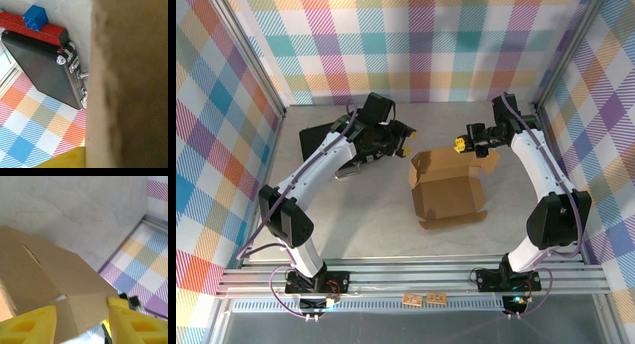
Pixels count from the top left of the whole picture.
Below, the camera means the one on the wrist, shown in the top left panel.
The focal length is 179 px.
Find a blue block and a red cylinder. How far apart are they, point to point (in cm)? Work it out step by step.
Blue block: pixel (34, 17), depth ≈ 36.3 cm
Red cylinder: pixel (41, 33), depth ≈ 39.2 cm
Difference across the image ≈ 2.6 cm
Depth difference = 39.2 − 36.3 = 2.9 cm
Straight-line distance = √(difference across the image² + depth difference²) = √(2.6² + 2.9²) = 3.9 cm
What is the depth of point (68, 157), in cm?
7.8
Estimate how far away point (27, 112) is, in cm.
83.9
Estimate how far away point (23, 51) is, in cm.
44.2
